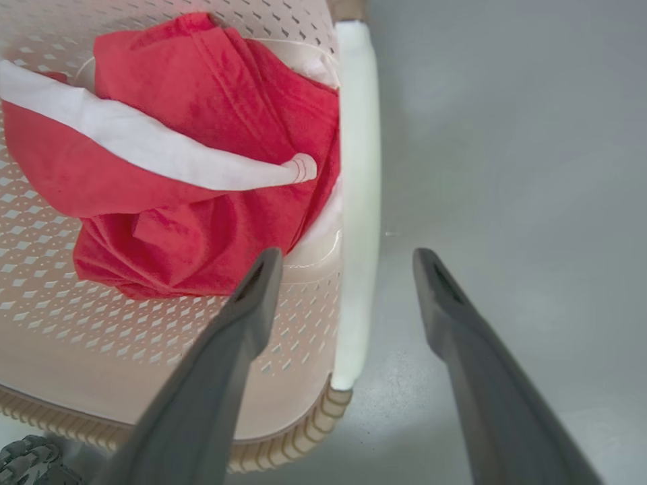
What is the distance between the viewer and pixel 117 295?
0.298m

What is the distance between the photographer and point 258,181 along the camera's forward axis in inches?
9.48

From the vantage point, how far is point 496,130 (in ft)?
0.901

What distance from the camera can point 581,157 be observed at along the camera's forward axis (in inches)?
10.40

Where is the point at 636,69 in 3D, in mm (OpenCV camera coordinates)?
(245, -136, 237)

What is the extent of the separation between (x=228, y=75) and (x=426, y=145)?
0.564 feet

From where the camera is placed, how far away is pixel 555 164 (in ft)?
0.889

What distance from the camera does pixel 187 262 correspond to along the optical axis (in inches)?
10.22

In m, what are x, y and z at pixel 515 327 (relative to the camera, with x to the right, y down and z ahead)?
(0.187, 0.082, 0.315)

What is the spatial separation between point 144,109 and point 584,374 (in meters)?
0.454

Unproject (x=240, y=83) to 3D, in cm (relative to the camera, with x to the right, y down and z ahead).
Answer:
(-6.0, -11.6, 24.4)

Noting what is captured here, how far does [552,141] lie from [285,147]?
0.728 ft

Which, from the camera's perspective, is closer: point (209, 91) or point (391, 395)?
point (209, 91)

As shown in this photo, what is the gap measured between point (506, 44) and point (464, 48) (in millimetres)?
33

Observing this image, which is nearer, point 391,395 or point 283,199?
point 283,199

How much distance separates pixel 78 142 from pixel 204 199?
10.5 centimetres

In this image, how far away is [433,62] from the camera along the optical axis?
272mm

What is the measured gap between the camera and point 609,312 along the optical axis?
0.288 meters

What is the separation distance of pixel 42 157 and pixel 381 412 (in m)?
0.397

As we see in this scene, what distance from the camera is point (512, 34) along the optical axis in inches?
9.91

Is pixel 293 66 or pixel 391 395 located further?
pixel 391 395
